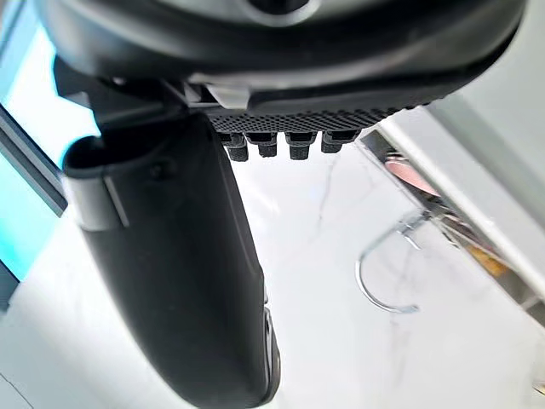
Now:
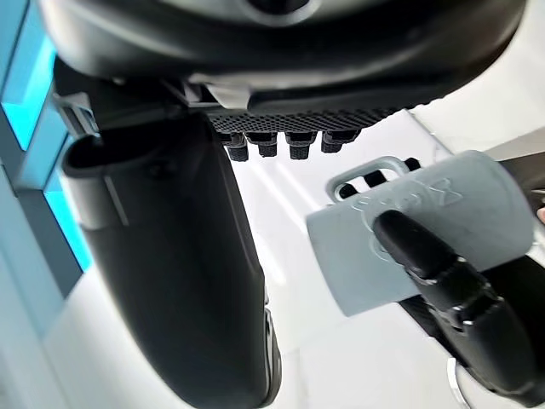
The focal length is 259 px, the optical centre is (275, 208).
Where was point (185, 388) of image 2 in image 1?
on the gripper
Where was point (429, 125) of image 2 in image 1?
hidden
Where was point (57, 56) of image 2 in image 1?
on the gripper
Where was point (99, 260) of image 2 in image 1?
on the gripper
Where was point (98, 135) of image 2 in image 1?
on the gripper
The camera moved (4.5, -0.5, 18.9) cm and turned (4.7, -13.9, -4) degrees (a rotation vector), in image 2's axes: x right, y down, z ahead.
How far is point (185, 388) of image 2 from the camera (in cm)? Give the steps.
In image 1: it moves with the camera, so can't triangulate
Estimated depth ≈ 6.4 cm
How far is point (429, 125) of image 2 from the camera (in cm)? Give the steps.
In image 1: hidden, so can't triangulate
Estimated depth ≈ 63.5 cm
